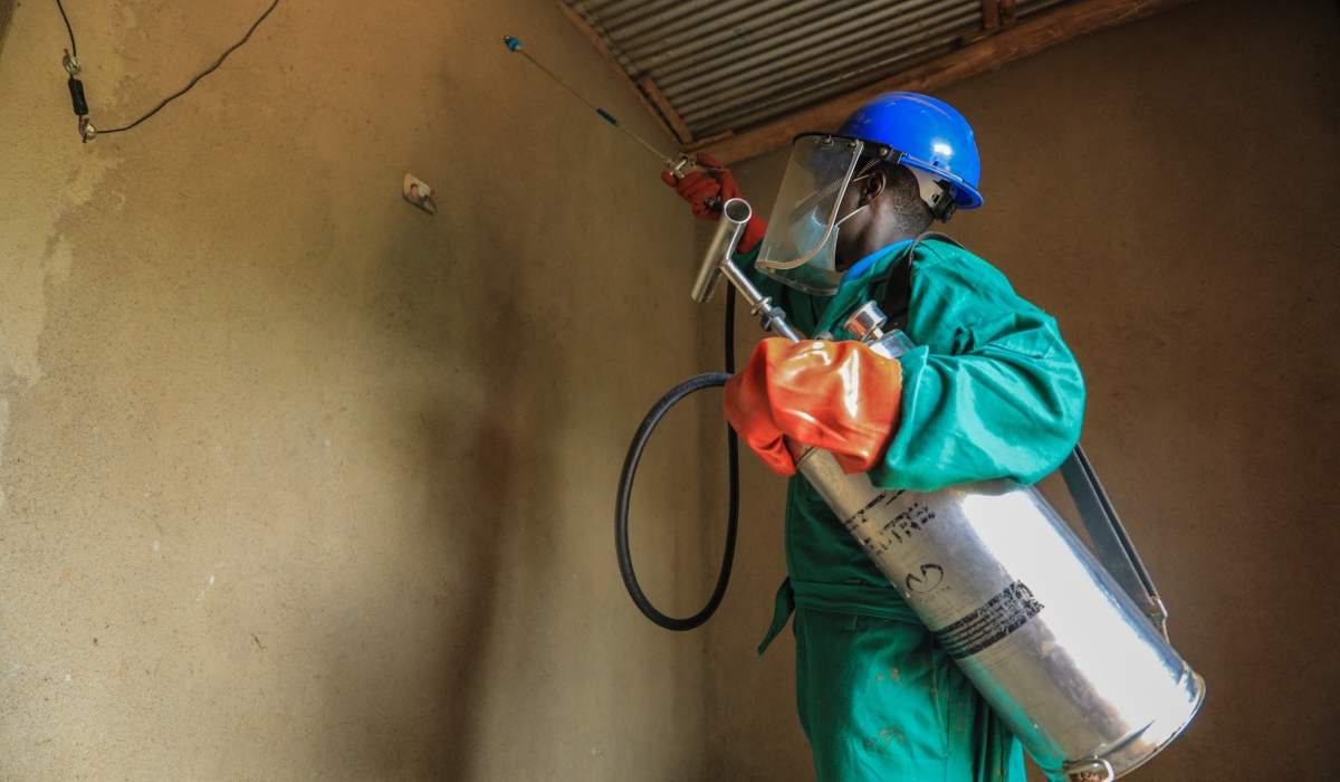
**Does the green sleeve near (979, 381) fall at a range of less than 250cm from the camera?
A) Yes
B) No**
A)

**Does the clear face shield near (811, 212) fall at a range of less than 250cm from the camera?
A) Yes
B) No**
A)

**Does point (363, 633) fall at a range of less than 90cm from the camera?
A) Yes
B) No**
B)

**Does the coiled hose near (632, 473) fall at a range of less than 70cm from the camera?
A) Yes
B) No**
B)

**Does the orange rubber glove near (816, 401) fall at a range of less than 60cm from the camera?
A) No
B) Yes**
A)

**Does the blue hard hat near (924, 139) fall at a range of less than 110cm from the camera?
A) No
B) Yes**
A)

